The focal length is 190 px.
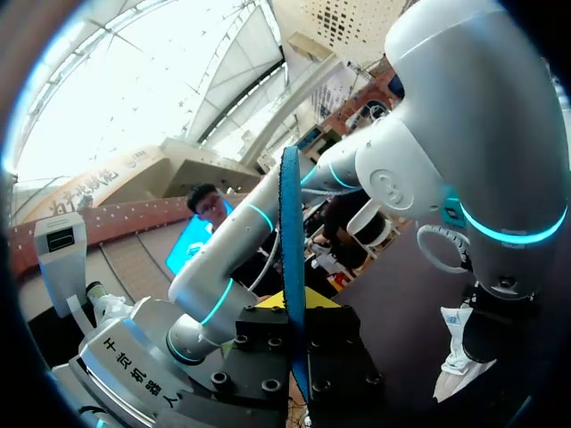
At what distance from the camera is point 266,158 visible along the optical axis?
7.499 meters

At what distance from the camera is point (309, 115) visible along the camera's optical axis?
6.645 m

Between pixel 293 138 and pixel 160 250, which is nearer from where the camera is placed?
pixel 160 250

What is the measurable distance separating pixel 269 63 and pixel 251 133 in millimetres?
3085

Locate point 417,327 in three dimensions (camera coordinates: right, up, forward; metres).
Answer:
(0.337, -0.307, 0.387)

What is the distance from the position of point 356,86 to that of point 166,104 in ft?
20.027

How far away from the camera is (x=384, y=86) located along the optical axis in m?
4.713

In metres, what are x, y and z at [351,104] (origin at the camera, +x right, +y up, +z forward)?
(1.852, 4.066, 5.609)

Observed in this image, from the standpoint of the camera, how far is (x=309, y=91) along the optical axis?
5.907m

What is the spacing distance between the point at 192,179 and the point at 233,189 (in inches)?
84.68

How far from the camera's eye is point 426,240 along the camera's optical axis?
0.647 m

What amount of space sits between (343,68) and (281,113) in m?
3.033

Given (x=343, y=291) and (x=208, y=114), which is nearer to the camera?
(x=343, y=291)

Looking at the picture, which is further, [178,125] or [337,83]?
[337,83]

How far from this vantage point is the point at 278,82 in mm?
6045

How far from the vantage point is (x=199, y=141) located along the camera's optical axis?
19.435 ft

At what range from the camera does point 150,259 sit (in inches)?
83.80
